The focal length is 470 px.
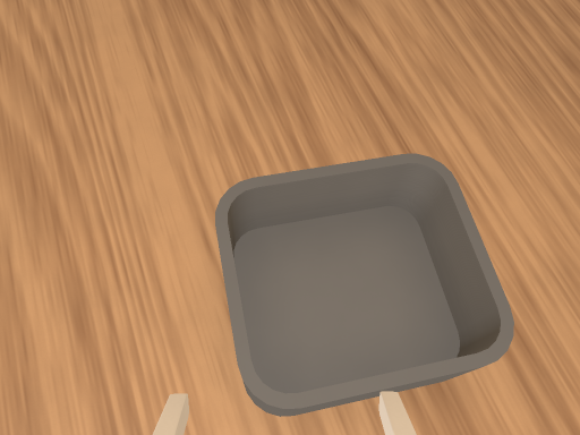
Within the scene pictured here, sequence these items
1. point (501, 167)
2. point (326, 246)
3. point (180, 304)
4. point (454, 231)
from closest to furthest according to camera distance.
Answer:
point (454, 231) < point (180, 304) < point (326, 246) < point (501, 167)

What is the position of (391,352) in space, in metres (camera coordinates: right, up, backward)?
(0.065, -0.087, -0.301)

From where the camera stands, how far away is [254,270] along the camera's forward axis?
321 mm

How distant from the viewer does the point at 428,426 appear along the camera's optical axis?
286 mm

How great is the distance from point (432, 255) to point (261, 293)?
0.122 metres

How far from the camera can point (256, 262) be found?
1.063 ft

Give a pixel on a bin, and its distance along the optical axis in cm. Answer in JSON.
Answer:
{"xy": [356, 282], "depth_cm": 32.1}

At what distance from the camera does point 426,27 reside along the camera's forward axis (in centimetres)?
43.6

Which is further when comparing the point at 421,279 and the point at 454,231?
the point at 421,279

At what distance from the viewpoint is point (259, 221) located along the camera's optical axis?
326 millimetres

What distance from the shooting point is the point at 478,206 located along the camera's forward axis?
1.166 ft

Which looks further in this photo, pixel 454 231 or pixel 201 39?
pixel 201 39

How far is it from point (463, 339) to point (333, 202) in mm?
122

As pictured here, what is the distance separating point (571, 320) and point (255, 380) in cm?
22.6

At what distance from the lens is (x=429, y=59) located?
1.375ft

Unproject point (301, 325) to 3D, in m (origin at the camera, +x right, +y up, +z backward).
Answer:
(0.008, -0.070, -0.306)

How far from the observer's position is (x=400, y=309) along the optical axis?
314 mm

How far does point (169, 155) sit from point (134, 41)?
0.411 feet
